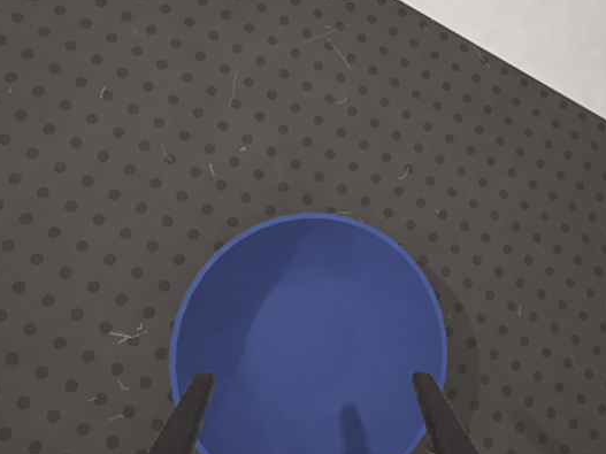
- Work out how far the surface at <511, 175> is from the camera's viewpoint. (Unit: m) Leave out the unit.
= 0.265
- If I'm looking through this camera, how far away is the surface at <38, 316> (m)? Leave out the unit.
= 0.217
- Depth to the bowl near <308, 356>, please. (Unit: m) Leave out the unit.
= 0.228
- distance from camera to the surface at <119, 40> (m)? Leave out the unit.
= 0.244
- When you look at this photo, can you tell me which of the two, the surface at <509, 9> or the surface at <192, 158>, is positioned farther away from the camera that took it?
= surface at <509, 9>
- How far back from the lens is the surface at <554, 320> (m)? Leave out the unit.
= 0.255
